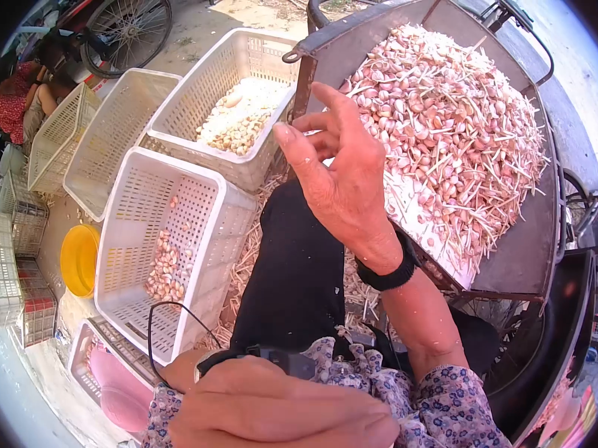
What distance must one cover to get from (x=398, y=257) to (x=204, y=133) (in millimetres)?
815

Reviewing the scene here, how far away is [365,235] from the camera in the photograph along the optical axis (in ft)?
0.536

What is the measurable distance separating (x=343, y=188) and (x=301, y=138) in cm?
4.6

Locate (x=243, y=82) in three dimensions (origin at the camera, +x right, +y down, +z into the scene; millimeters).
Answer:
(-244, -631, 860)

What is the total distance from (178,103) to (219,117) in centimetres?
19.8

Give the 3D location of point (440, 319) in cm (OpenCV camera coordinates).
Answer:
(15.6, 10.3, 20.1)

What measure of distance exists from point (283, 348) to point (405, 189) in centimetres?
41.7

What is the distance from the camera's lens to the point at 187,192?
77.5cm

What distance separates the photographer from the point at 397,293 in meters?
0.193

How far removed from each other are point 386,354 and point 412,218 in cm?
29.5

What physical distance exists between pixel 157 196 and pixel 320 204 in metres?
0.745

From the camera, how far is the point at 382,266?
0.576 feet

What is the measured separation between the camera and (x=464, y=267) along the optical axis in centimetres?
46.7

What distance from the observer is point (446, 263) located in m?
0.466

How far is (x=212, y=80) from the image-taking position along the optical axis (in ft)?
2.191

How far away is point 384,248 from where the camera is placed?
17.1 centimetres

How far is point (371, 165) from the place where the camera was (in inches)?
5.68

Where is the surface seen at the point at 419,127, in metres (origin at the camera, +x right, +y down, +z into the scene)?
(0.258, -0.212, 0.416)
